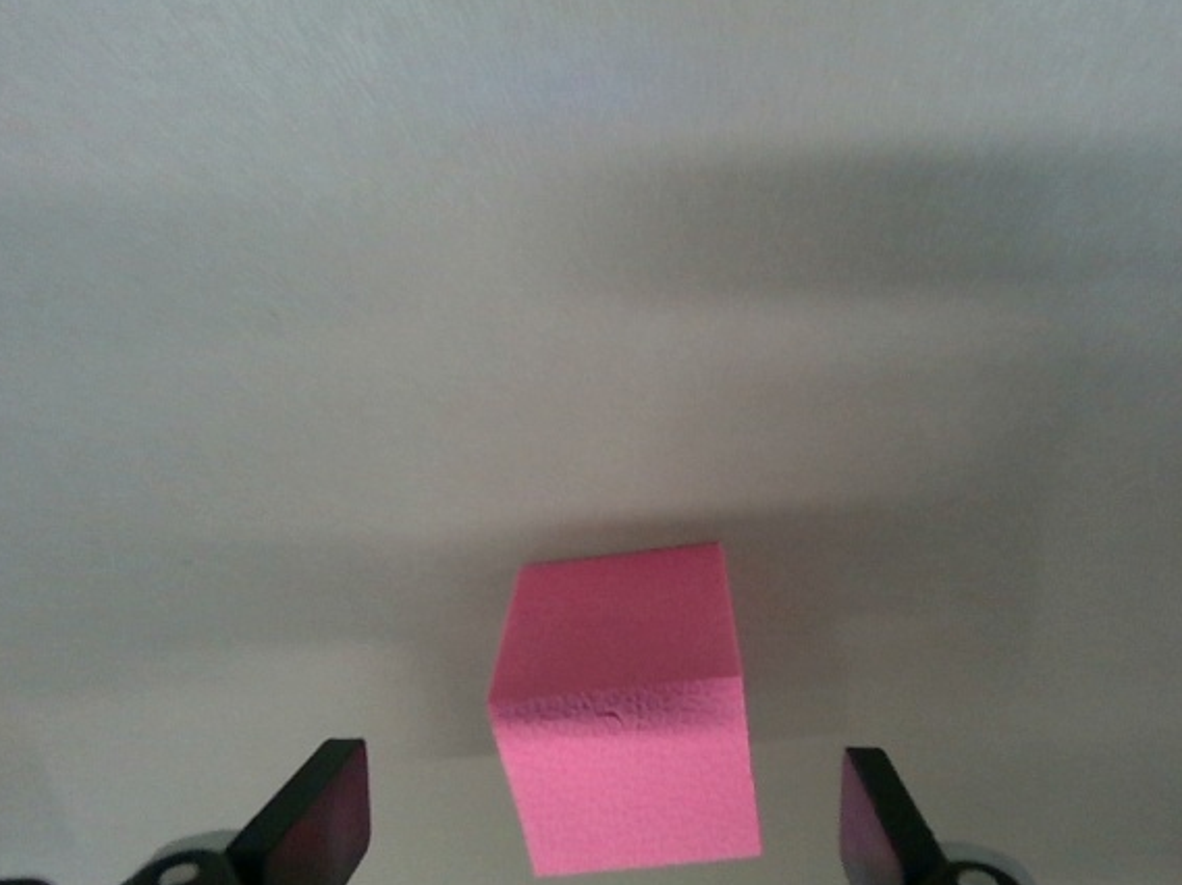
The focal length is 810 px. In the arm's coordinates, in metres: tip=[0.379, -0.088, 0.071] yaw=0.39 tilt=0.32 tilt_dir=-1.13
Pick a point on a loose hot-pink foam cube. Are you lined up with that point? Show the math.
Loose hot-pink foam cube: pixel (624, 705)
Where the gripper would land: (609, 717)
Offset right in the image ~ 0.004 m
Offset up in the image ~ 0.004 m
Image right, in the arm's axes = (cos(yaw), sin(yaw)) = (cos(0.39), sin(0.39)) = (0.925, 0.380)
Image up, in the arm's axes = (-sin(yaw), cos(yaw)) = (-0.380, 0.925)
Move = offset right * image right + offset up * image up = 0.004 * (0.925, 0.380) + 0.004 * (-0.380, 0.925) = (0.002, 0.005) m
New position = tip + move = (0.379, -0.088) + (0.002, 0.005) = (0.381, -0.083) m
Length of the move = sqrt(0.002**2 + 0.005**2) = 0.005 m
Lined up (within 0.02 m)? 0.005 < 0.02, so yes
